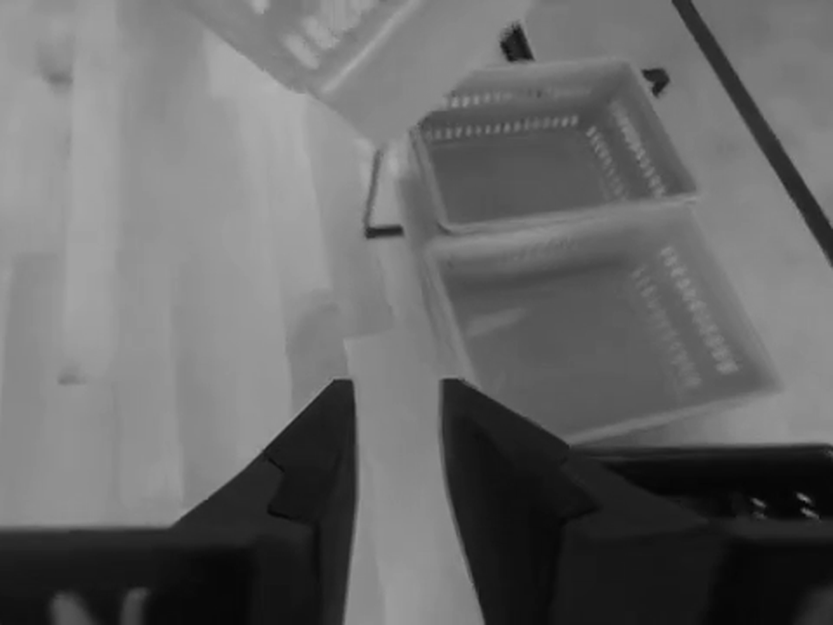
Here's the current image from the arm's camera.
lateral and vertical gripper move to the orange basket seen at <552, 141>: 130 mm right, 29 mm up
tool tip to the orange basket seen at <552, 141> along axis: 304 mm
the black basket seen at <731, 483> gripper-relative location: 177 mm right, 118 mm down, 130 mm forward
